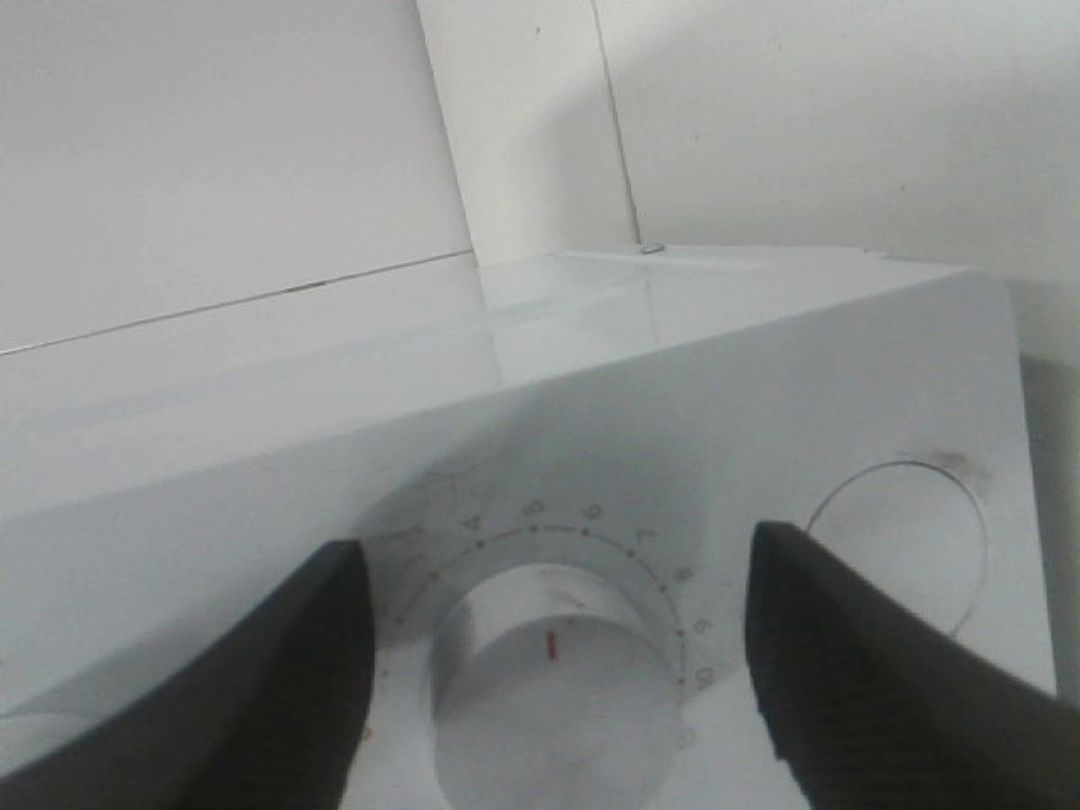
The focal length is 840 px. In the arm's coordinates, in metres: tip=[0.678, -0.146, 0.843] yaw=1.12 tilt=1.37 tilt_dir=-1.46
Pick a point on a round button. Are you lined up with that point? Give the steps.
Round button: at (895, 542)
Spot straight below the gripper: (540, 592)
Gap right in the picture ≈ 0.000 m
Gap up in the picture ≈ -0.013 m (measured in the arm's xy plane; from this camera angle, the point appears above the landing spot)
Picture right, in the arm's axes = (cos(yaw), sin(yaw)) = (cos(1.12), sin(1.12)) = (0.436, 0.900)
Picture up, in the arm's axes = (-sin(yaw), cos(yaw)) = (-0.900, 0.436)
Move = gap right × picture right + gap up × picture up = 0.000 × (0.436, 0.900) + (-0.013) × (-0.900, 0.436) = (0.012, -0.006) m
Target = tip + move = (0.678, -0.146) + (0.012, -0.006) = (0.690, -0.152) m
Distance to move = √(0.012² + (-0.006)²) = 0.013 m
Lined up (within 0.02 m)? 0.013 < 0.02, so yes
